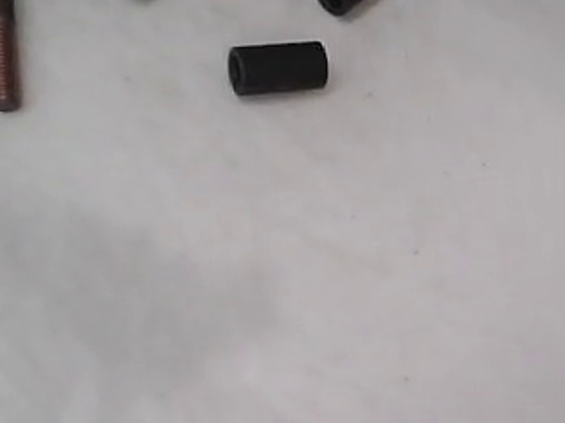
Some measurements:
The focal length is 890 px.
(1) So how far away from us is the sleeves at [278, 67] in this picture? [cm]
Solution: 32.8 centimeters.
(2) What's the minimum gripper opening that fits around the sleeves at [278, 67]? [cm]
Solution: 1.8 centimeters.
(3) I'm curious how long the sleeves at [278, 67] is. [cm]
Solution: 3.6 centimeters.
